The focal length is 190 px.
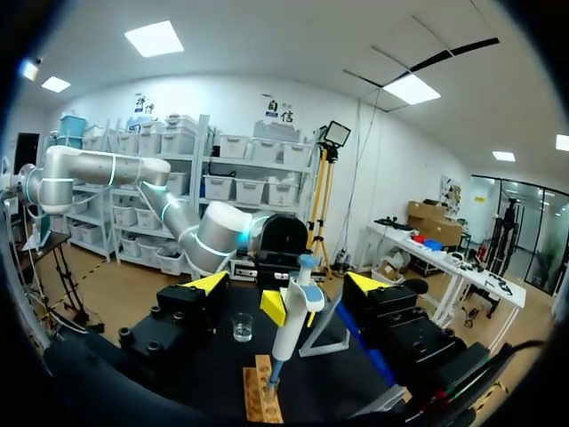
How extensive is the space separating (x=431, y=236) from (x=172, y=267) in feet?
12.076

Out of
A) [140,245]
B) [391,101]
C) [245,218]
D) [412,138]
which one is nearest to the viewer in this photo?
[245,218]

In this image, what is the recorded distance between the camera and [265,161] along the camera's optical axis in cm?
183.5

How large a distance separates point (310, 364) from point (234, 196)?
1690 mm

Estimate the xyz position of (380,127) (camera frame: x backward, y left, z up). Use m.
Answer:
(-2.582, -1.488, 1.302)

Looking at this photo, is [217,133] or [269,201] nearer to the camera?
[269,201]

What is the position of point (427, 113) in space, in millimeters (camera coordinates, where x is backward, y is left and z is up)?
(-2082, -2206, 1501)

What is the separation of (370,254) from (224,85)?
10.947 ft

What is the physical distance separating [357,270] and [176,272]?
2480mm

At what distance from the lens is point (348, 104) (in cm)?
240.5

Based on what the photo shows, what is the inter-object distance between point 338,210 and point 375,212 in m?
0.710

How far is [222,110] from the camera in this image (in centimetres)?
208.3

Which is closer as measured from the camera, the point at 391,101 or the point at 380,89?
the point at 380,89

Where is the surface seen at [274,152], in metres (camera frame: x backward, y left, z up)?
(-1.828, 0.140, 0.557)

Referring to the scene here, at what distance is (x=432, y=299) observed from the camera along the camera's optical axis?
1508mm

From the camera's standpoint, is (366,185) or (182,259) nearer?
(182,259)

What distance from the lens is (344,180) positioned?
2.583 m

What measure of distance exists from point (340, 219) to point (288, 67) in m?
2.200

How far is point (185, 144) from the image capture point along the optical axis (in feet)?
5.586

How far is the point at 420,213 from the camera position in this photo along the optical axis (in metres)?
2.611

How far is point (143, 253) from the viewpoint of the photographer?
5.529 ft

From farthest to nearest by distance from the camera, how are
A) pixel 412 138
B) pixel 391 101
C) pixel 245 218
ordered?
pixel 412 138, pixel 391 101, pixel 245 218

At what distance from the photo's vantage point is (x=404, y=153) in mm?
2764
